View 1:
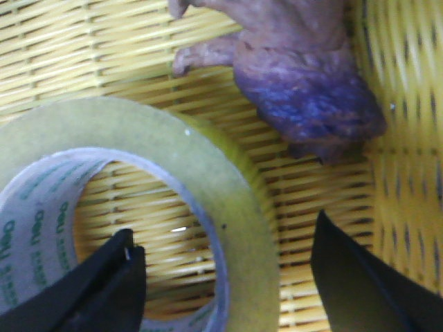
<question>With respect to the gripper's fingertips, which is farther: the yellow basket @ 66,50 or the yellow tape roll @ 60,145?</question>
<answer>The yellow basket</answer>
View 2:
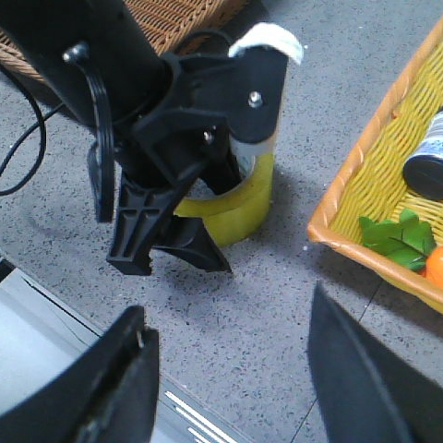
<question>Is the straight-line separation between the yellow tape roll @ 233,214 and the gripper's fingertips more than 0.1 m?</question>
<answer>Yes</answer>
